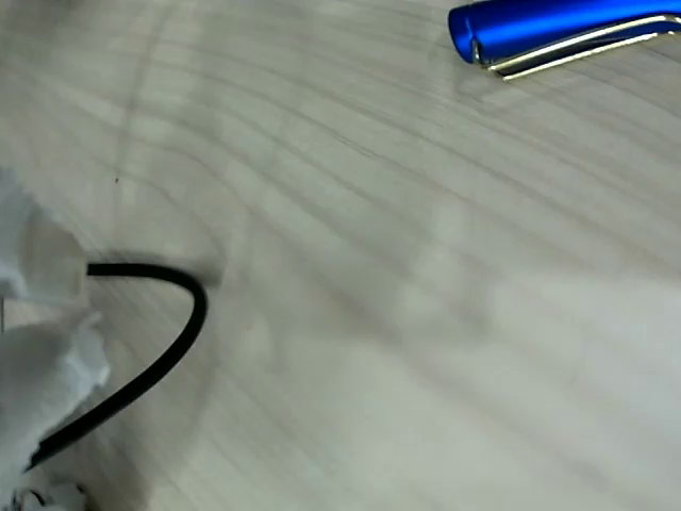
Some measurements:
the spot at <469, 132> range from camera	4.8 in
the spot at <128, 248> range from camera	7.1 in
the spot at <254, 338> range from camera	5.9 in
